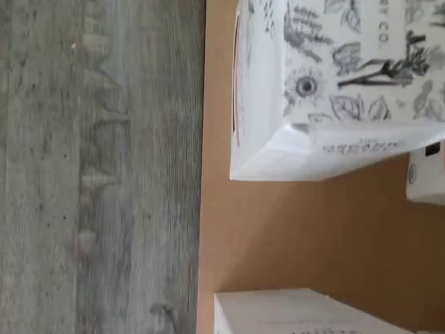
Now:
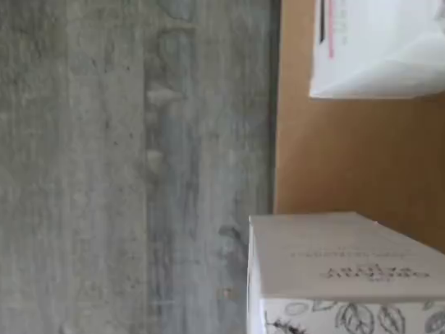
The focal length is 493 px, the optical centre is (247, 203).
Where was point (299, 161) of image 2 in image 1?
[221, 239]
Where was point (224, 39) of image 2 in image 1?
[157, 129]
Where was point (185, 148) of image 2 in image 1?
[118, 229]
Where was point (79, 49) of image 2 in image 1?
[17, 138]
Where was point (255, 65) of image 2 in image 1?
[186, 152]
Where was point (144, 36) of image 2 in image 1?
[81, 126]
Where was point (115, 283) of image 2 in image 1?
out of view
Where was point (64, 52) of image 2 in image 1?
[3, 140]
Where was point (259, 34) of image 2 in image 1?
[189, 125]
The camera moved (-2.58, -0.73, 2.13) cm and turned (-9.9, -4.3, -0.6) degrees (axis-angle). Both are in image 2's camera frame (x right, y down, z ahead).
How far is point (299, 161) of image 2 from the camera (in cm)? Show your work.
Same point in image 1: (221, 239)
Lens distortion: small
Without the rotation = (221, 239) rotated by (9.9, 4.3, 0.6) degrees = (258, 153)
Disparity in x = 258 - 299 = -41 px
Pixels from centre = 258 - 247 = 11 px
Depth = (focal length * move right - pixels from centre * move ahead) / disparity = (493 * (-2.58) - 11 * 2.13) / (-41) = (-1271.94 - 23.43) / (-41) = -1295.37 / (-41) = 31.6 cm
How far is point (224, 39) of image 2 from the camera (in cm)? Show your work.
Same point in image 1: (157, 129)
Lens distortion: small
Without the rotation = (157, 129) rotated by (9.9, 4.3, 0.6) degrees = (193, 39)
Disparity in x = 193 - 224 = -31 px
Pixels from centre = 193 - 247 = -54 px
Depth = (focal length * move right - pixels from centre * move ahead) / disparity = (493 * (-2.58) - (-54) * 2.13) / (-31) = (-1271.94 - (-115.02)) / (-31) = -1156.92 / (-31) = 37.3 cm
